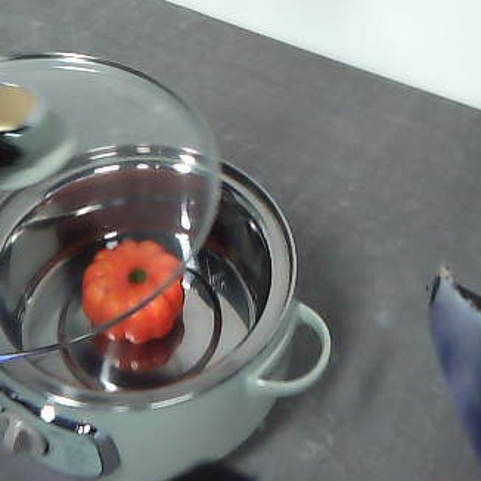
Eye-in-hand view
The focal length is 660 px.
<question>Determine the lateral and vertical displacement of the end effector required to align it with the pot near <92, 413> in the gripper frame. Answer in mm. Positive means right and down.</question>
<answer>-65, 215</answer>
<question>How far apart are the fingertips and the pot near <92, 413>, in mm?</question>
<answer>306</answer>
